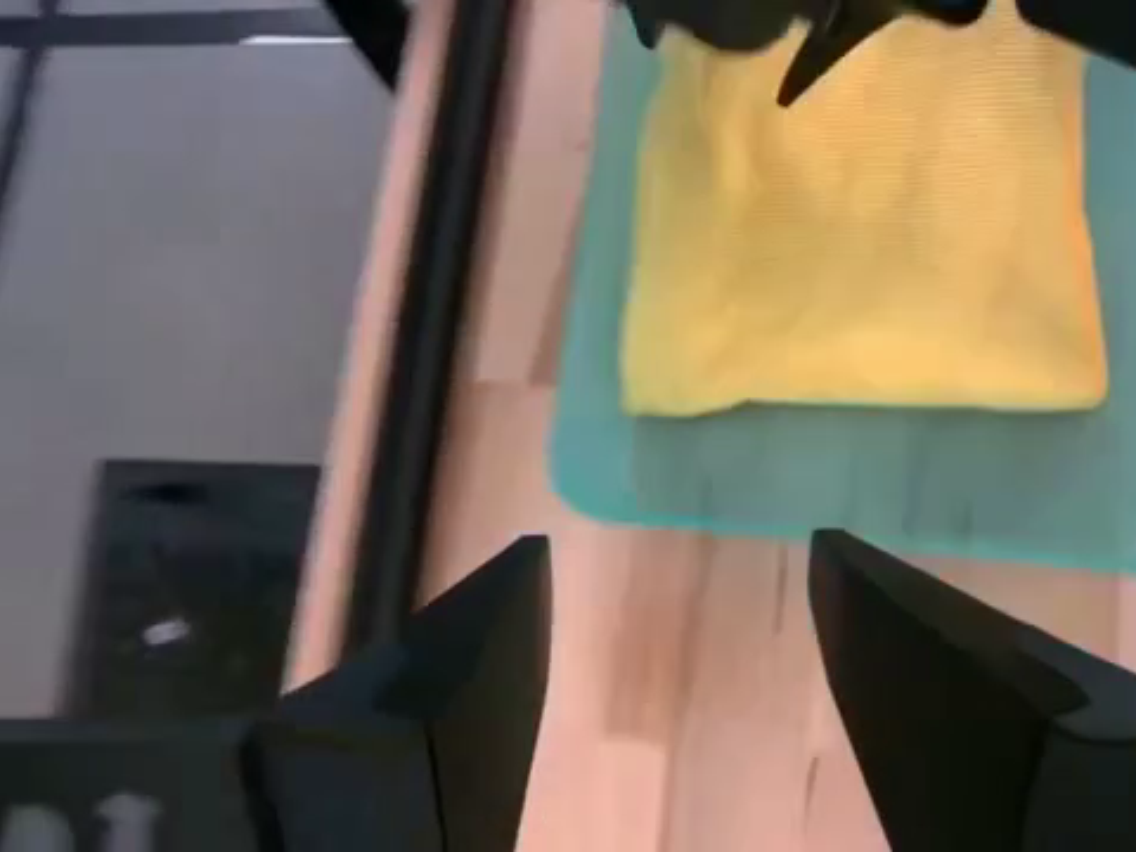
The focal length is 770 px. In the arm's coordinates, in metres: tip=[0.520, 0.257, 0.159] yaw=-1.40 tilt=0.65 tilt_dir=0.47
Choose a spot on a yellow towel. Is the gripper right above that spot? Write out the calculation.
Yellow towel: at (865, 270)
Going straight down, the gripper lands at: (744, 611)
Error right in the image ≈ 0.048 m
Error up in the image ≈ 0.112 m
Image right, in the arm's axes = (cos(yaw), sin(yaw)) = (cos(-1.40), sin(-1.40)) = (0.170, -0.985)
Image up, in the arm's axes = (-sin(yaw), cos(yaw)) = (0.985, 0.170)
Move = error right × image right + error up × image up = 0.048 × (0.170, -0.985) + 0.112 × (0.985, 0.170) = (0.118, -0.028) m
Target = tip + move = (0.520, 0.257) + (0.118, -0.028) = (0.638, 0.229) m
Length of the move = √(0.118² + (-0.028)²) = 0.121 m
Lined up (within 0.02 m)? 0.121 ≥ 0.02, so no
